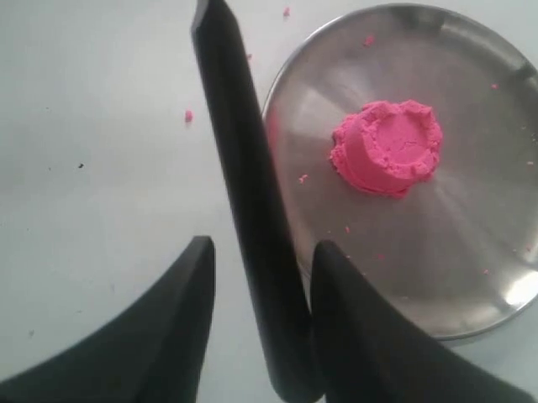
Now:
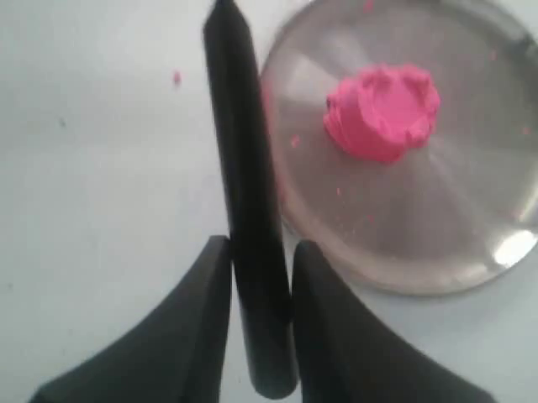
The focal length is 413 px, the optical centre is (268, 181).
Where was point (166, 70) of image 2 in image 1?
[177, 110]
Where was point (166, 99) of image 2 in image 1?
[176, 138]
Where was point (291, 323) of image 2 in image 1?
on the gripper
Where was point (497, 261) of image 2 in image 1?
[508, 303]
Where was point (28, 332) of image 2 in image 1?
hidden
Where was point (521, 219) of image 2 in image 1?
[531, 257]
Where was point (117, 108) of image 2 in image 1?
[129, 147]
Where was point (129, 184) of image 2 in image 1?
[139, 222]
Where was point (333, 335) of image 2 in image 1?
on the gripper
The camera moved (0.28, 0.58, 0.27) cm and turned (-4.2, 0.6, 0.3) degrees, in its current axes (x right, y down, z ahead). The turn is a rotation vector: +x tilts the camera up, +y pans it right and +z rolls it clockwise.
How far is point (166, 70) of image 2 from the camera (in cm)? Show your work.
In image 1: (177, 110)
Lens distortion: small
Without the rotation = (177, 110) rotated by (4.2, -0.6, -0.3) degrees = (171, 79)
Disparity in y = 79 - 70 = 9 px, too small to triangulate
Estimated depth: about 31.6 cm
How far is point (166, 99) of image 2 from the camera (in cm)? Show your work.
In image 1: (176, 138)
Lens distortion: small
Without the rotation = (176, 138) rotated by (4.2, -0.6, -0.3) degrees = (170, 107)
Disparity in y = 107 - 99 = 8 px, too small to triangulate
Estimated depth: about 31.2 cm
